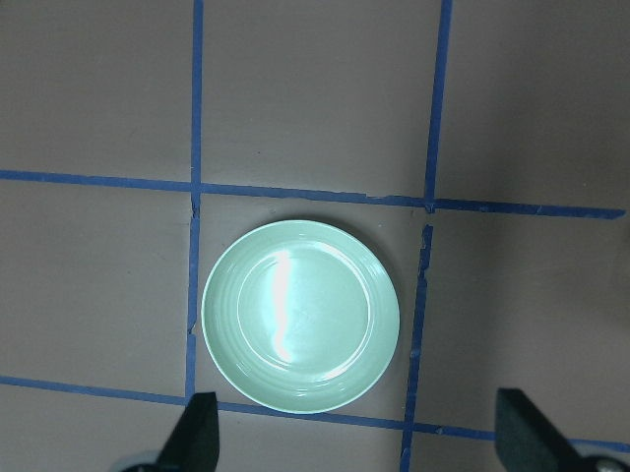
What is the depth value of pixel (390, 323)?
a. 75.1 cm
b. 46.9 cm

b. 46.9 cm

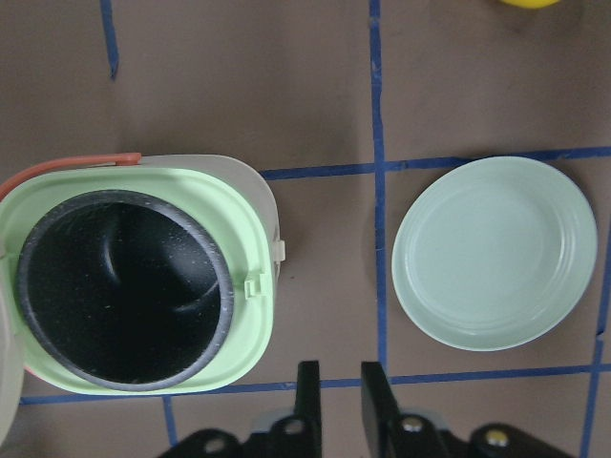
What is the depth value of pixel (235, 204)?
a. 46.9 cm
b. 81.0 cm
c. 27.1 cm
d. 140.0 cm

c. 27.1 cm

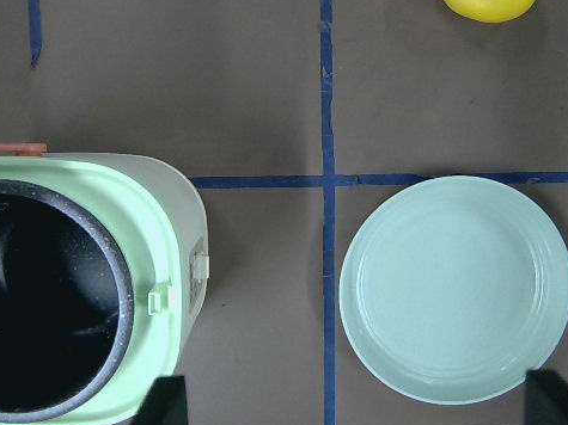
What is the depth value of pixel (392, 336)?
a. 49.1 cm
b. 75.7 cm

a. 49.1 cm

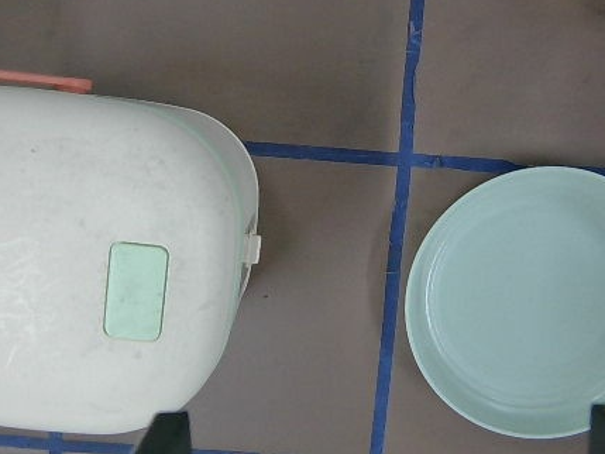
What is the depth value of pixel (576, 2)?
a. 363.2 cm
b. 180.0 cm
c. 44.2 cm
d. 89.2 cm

c. 44.2 cm

